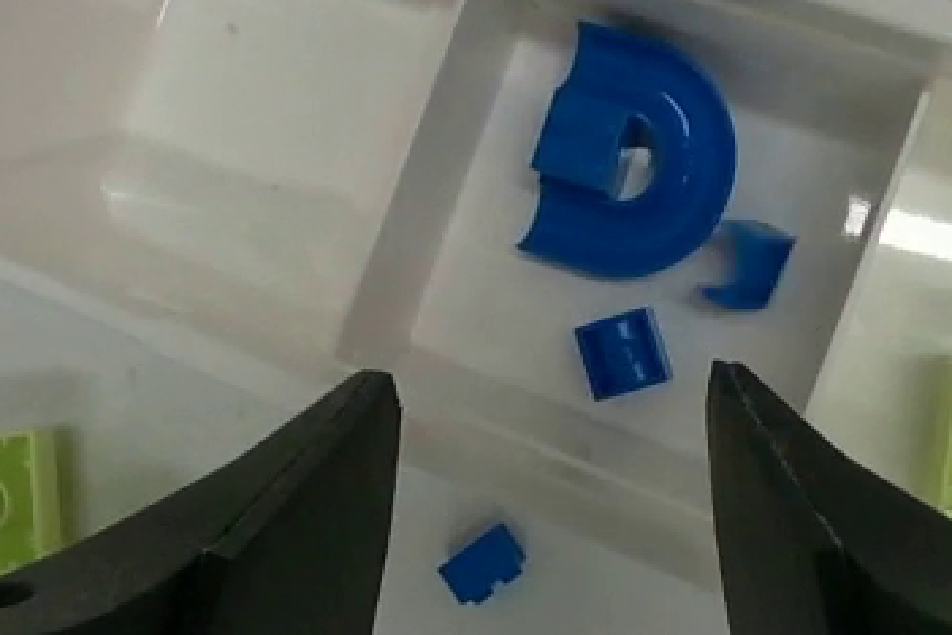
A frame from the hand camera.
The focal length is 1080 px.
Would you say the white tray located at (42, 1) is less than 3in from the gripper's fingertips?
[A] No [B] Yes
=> [A]
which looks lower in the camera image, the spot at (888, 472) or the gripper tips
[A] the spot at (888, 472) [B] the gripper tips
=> [A]
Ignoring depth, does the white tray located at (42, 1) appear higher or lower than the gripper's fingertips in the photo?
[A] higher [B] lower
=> [A]
